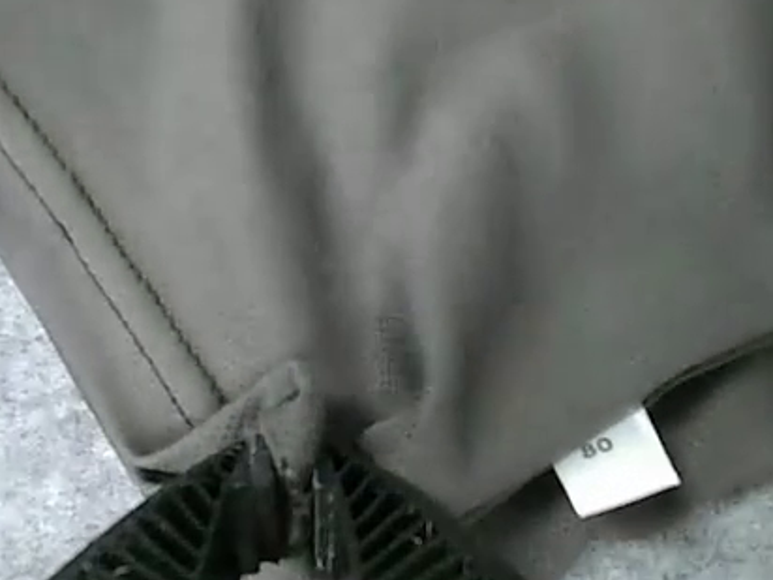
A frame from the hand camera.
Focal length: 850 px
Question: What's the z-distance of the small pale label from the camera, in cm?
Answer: 13.0 cm

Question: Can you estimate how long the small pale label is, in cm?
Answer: 1.6 cm

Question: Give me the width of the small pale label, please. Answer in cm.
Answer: 1.1 cm

